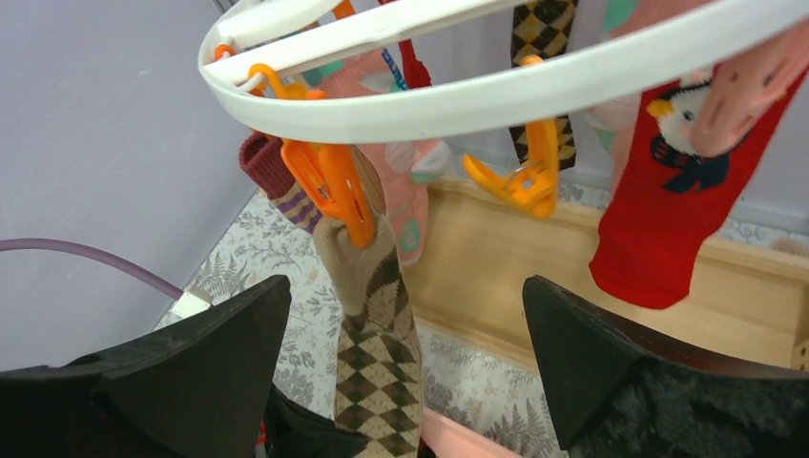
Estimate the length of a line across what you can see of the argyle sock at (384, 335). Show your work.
True span: about 6.3 cm
Endpoints: (338, 340), (415, 332)
Span in pixels = sqrt((415 - 338)^2 + (340 - 332)^2) = 77 px
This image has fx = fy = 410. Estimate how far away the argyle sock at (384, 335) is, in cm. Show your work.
Depth = focal length * true span / span in pixels = 410 * 6.3 / 77 = 33.5 cm
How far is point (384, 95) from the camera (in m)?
0.122
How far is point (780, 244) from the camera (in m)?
0.538
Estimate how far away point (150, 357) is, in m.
0.075
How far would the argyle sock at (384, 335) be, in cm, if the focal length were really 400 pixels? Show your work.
Depth = focal length * true span / span in pixels = 400 * 6.3 / 77 = 32.7 cm
